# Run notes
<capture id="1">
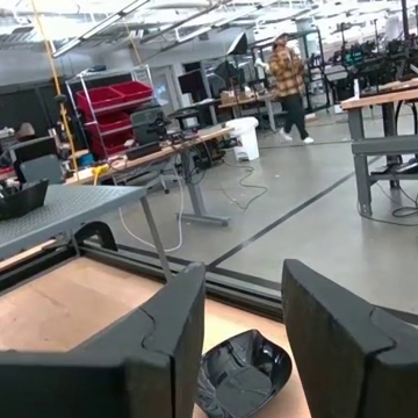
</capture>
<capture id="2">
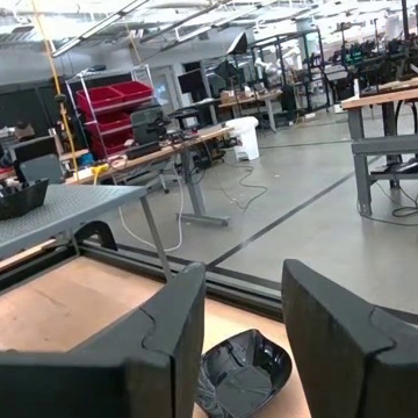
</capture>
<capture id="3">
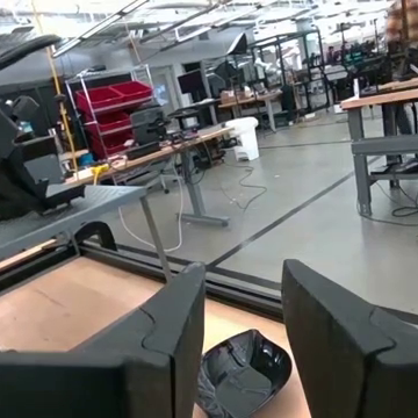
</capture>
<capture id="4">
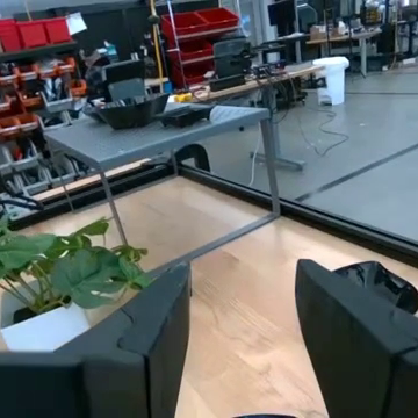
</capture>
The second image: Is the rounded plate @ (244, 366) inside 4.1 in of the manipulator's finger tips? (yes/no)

no

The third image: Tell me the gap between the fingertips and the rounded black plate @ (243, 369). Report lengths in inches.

about 9.5 in

